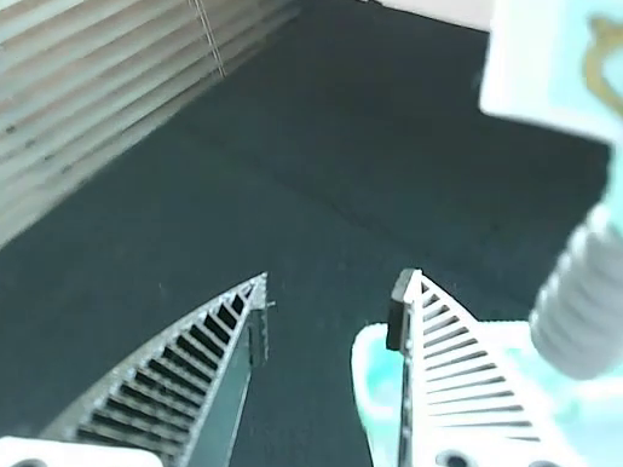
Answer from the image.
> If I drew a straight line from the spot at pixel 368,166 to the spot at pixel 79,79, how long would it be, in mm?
299mm
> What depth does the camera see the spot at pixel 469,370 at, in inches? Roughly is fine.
4in
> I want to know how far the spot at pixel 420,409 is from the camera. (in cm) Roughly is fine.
9cm
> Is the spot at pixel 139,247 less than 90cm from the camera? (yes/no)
Yes
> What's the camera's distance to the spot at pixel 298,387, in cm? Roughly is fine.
36cm
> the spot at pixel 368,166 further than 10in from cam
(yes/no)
Yes
